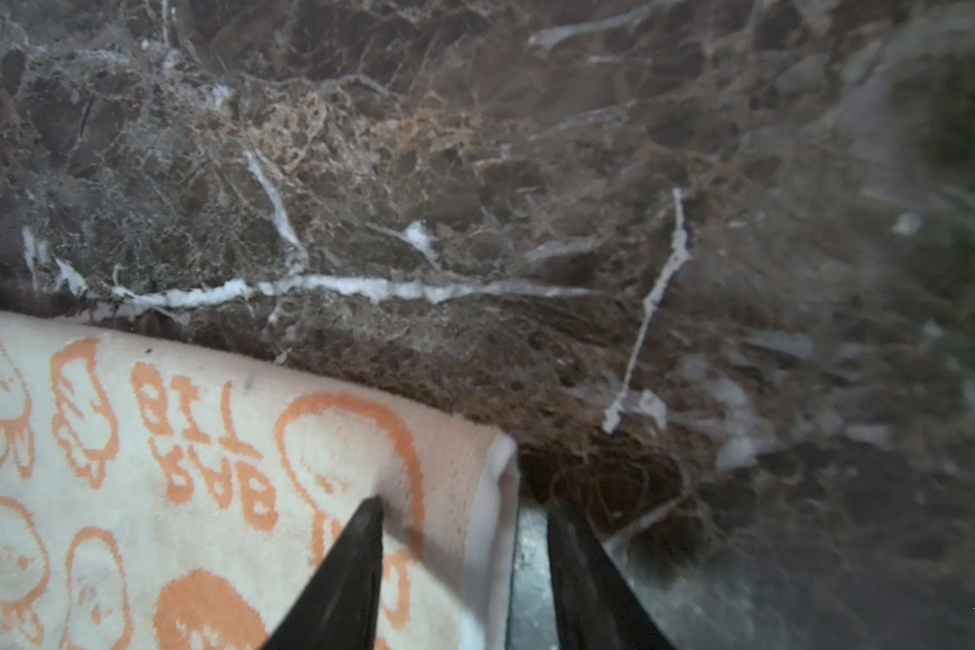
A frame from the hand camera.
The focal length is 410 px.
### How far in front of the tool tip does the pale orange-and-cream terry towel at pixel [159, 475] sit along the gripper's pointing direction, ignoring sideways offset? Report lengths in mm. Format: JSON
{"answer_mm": 38}

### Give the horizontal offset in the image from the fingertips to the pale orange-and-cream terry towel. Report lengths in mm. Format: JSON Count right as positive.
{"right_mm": -105}

